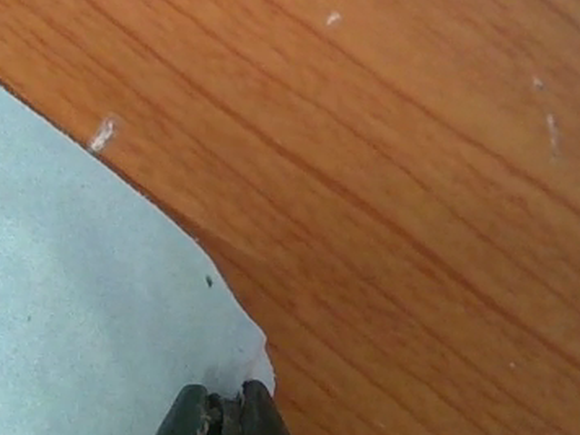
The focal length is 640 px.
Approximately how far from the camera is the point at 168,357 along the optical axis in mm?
98

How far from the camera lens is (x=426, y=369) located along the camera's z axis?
9.9 centimetres

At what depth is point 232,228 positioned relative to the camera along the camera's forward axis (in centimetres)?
9.9

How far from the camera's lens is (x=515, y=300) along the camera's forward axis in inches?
3.91

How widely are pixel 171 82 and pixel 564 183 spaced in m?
0.061

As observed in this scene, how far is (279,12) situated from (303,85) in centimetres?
1.2

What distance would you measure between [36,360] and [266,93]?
0.055m

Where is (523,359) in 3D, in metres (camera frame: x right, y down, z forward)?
(0.034, 0.021, 0.099)

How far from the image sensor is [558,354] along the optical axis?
9.9 centimetres

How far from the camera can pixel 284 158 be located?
0.325ft

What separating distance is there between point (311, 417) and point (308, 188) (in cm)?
3.5

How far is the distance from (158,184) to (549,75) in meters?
0.061

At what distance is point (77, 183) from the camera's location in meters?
0.097

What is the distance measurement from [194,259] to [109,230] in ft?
0.046

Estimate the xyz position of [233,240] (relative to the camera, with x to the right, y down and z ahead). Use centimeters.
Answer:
(-0.9, 0.3, 9.9)

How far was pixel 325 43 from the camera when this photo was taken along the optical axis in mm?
99

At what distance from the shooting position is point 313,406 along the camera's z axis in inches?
3.91

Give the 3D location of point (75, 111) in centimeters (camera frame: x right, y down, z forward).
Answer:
(-3.4, -1.7, 9.9)
